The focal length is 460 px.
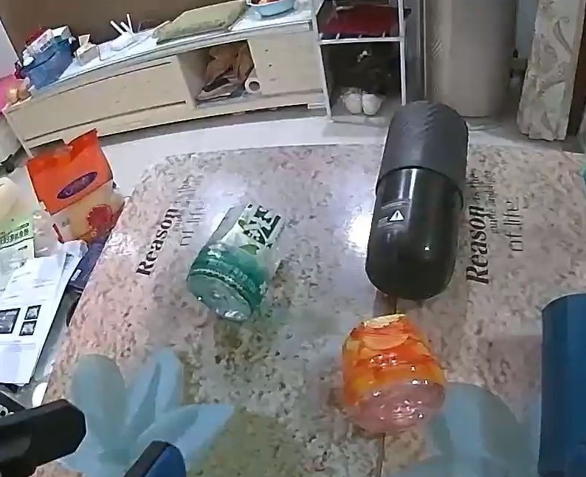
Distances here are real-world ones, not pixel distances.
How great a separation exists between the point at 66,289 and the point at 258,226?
25.60 inches

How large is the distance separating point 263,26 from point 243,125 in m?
0.45

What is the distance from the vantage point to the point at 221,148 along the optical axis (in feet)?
6.02

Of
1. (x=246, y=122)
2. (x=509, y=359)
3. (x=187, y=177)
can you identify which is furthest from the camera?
(x=246, y=122)

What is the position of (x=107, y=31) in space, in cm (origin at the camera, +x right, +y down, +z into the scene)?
(-96.1, -105.4, 197.5)

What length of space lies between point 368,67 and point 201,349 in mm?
1577

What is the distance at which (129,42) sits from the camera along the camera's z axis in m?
1.87

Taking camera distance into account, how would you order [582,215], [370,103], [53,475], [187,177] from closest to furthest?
[53,475], [582,215], [187,177], [370,103]

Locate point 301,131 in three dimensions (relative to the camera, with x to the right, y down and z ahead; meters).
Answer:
(0.024, -0.429, 1.793)

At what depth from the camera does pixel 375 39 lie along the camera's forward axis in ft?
4.98

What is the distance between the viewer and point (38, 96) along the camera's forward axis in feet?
6.39

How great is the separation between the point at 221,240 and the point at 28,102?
2221 mm

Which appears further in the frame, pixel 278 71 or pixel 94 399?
pixel 278 71

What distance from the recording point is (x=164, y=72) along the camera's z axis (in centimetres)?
181.5

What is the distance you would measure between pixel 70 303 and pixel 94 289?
442 mm

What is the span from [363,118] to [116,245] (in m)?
1.46

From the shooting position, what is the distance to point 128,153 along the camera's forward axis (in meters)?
2.01

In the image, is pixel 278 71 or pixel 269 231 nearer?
pixel 269 231

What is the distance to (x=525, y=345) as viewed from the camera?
30.1 centimetres

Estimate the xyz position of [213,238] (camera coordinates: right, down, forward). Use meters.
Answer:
(-0.064, -0.001, 0.362)

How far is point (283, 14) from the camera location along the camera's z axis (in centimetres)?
163.6

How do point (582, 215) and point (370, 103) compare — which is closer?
point (582, 215)

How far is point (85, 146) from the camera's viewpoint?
857 millimetres
